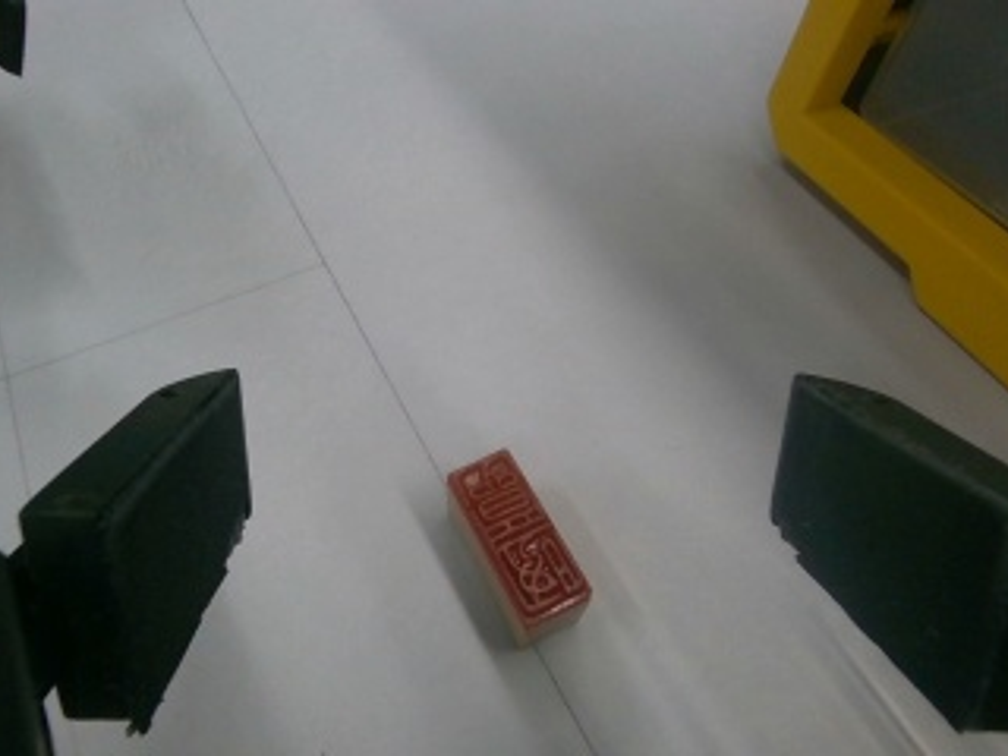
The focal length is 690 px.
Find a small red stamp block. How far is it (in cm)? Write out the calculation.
Location: (540, 587)
Edges: (483, 563), (552, 526)
Span in the image = √((552 − 483)² + (563 − 526)²) = 78 px
True span ≈ 1.6 cm
Depth = focal length × true span / span in the image = 690 × 1.6 / 78 = 14.2 cm
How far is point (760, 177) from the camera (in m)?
0.231
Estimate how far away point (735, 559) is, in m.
0.159
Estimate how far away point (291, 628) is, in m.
0.150
